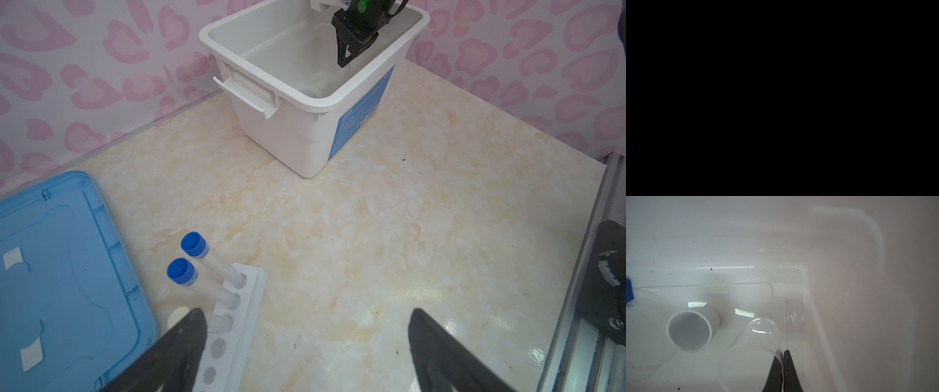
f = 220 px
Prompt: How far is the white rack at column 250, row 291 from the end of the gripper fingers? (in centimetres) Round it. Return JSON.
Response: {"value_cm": 19}

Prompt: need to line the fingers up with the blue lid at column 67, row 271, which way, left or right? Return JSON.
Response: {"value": "left"}

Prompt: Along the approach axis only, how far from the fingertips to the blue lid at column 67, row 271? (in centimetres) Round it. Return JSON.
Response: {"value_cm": 17}

